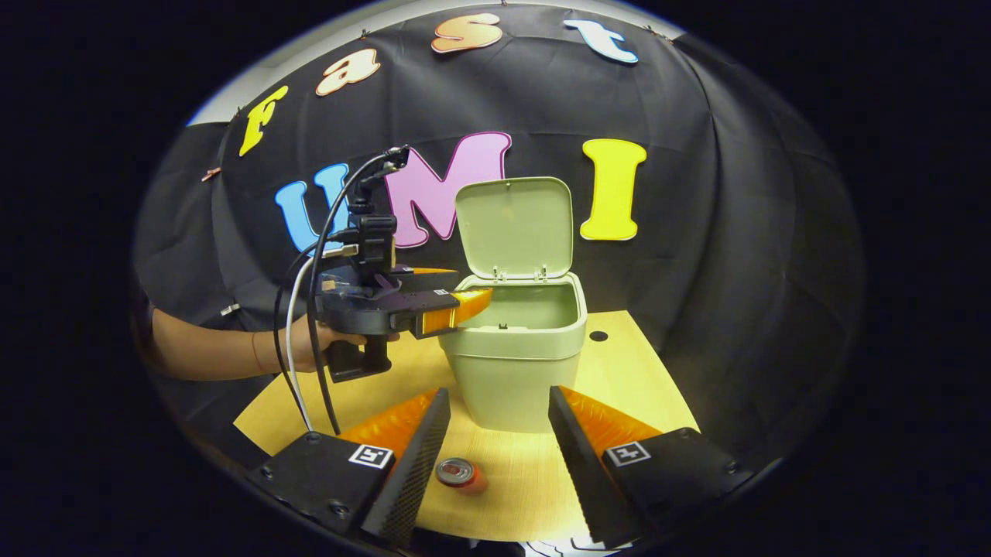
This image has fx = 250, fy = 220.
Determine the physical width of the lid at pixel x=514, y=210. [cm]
18.7 cm.
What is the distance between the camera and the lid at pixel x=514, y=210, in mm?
379 mm.
